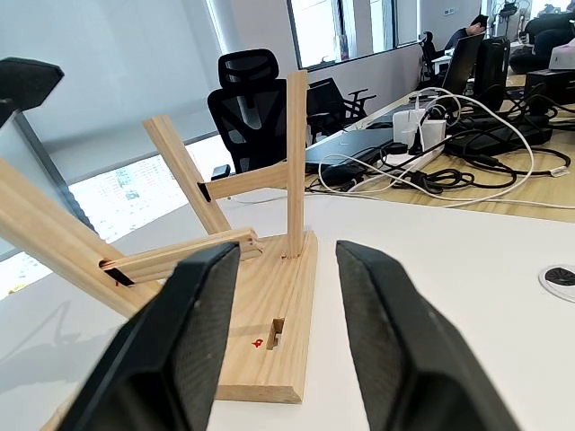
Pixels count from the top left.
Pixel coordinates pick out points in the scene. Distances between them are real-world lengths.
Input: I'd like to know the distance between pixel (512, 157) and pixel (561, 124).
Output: Straight-line distance, pixel (512, 157) to pixel (561, 124): 9.2 inches.
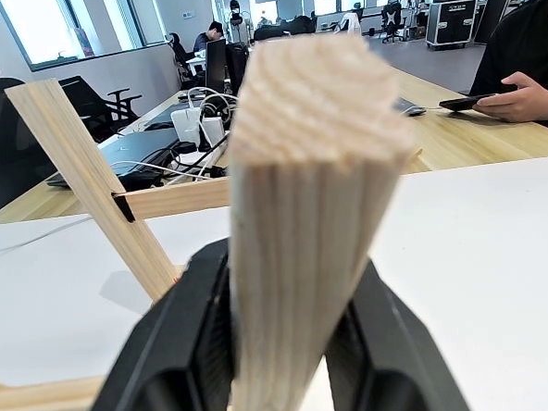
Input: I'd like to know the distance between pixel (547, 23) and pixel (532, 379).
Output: Straight-line distance, pixel (547, 23) to pixel (532, 379): 35.9 inches.
